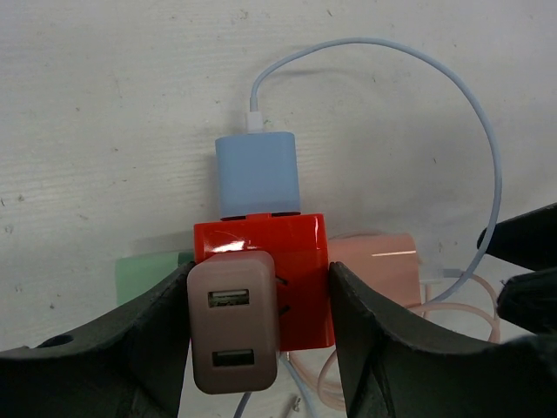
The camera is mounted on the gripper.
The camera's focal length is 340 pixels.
1. Depth to the blue plug at (257, 174), please. (in inches)
About 6.6 inches
2. Compute the depth of the pink plug at (374, 256) in camera coordinates. (in inches)
About 6.1 inches
3. Estimate how far from the lens the taupe USB plug at (233, 318) is. (in inches)
About 4.2 inches
